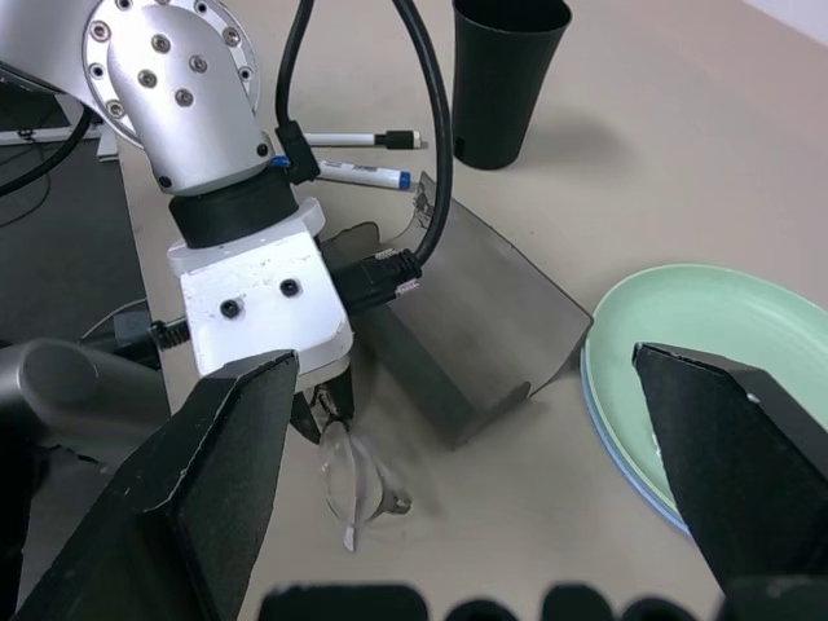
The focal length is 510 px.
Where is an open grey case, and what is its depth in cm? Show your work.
Position in the image: (478, 324)
Opposite edges: (409, 392), (528, 261)
Span in the image = sqrt((528 - 409)**2 + (392 - 261)**2) = 177 px
Actual span ~ 10.4 cm
Depth = focal length * actual span / span in the image = 510 * 10.4 / 177 = 30.0 cm
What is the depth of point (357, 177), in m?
0.388
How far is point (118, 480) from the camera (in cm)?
6.0
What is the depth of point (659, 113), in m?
0.473
